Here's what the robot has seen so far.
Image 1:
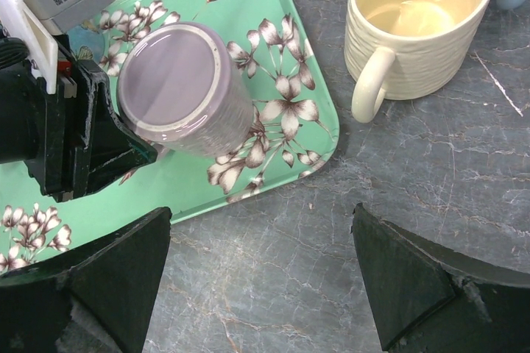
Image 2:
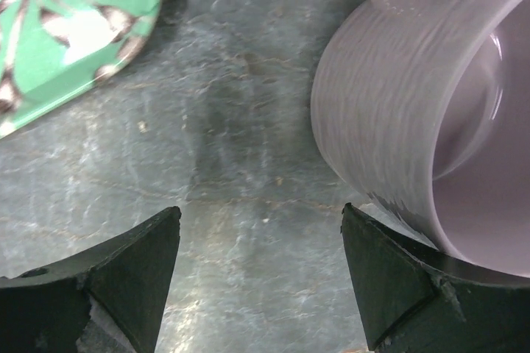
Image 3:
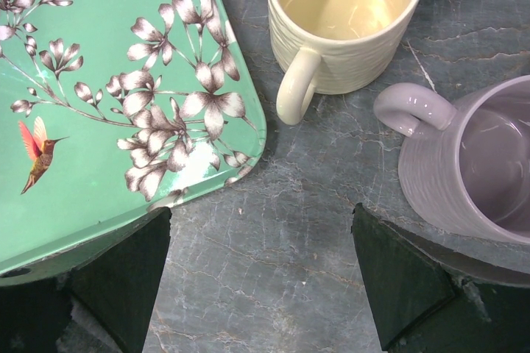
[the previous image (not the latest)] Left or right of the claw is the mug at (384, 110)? Right
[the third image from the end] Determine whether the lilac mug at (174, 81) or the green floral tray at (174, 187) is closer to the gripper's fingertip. The lilac mug
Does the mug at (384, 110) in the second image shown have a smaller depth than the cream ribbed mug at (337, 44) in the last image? Yes
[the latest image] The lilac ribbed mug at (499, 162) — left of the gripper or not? No
